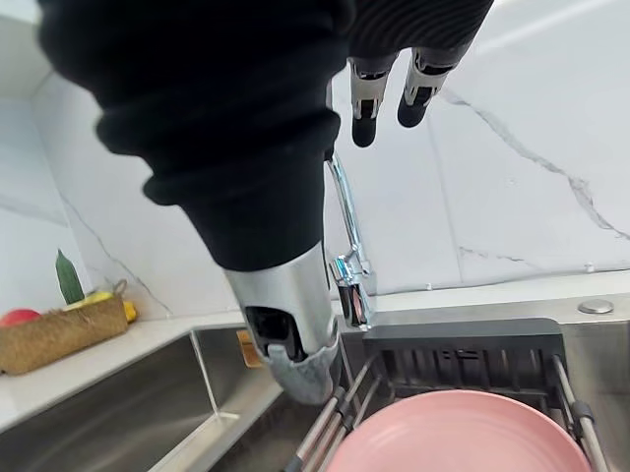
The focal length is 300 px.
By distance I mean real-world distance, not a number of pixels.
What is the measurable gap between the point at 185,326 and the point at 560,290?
67.1 centimetres

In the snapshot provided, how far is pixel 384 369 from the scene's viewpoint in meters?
0.39

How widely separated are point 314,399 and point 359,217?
1.511 feet

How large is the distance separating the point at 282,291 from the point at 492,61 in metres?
0.50

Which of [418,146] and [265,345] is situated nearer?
[265,345]

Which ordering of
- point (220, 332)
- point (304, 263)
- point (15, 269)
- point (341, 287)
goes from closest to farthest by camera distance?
point (304, 263) < point (341, 287) < point (220, 332) < point (15, 269)

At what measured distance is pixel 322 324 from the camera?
0.267ft

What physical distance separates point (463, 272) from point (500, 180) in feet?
0.46

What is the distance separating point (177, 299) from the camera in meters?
0.76

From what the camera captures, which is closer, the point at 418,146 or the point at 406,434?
the point at 406,434

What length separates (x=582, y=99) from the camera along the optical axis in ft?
1.21

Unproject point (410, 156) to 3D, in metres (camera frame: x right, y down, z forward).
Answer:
(0.162, -0.142, 0.470)

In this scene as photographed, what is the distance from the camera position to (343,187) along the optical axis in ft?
1.71

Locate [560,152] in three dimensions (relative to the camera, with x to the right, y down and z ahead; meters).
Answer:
(0.325, -0.122, 0.384)

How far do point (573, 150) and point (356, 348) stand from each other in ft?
1.23

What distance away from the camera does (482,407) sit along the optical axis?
260 mm

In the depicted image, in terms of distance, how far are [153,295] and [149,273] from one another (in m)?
0.06

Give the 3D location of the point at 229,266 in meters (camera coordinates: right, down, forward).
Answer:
(-0.017, 0.004, 0.067)

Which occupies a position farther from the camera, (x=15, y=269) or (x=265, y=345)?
(x=15, y=269)

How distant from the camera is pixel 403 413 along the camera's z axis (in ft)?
0.93

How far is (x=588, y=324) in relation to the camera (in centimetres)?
30.0

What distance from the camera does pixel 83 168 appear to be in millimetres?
872

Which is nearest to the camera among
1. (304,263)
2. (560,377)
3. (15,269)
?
(304,263)
